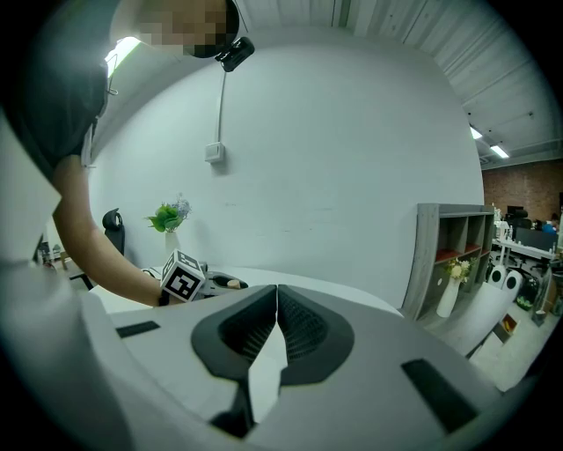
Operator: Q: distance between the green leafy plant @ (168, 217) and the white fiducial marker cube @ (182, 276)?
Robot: 39.1 cm.
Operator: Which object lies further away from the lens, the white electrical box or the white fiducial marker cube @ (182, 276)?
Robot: The white electrical box.
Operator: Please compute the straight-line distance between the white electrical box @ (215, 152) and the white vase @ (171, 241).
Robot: 45.5 cm.
